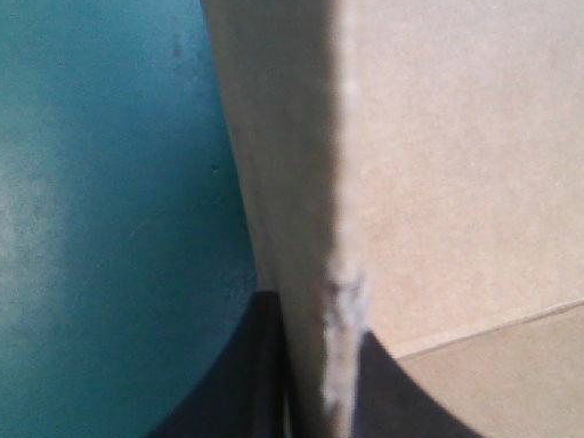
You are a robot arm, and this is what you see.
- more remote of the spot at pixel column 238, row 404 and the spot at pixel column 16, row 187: spot at pixel column 16, row 187
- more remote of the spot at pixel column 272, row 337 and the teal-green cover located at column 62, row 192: teal-green cover located at column 62, row 192
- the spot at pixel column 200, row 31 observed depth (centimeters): 22
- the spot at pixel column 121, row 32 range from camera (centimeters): 22
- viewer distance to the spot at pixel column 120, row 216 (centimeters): 23
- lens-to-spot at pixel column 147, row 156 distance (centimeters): 23
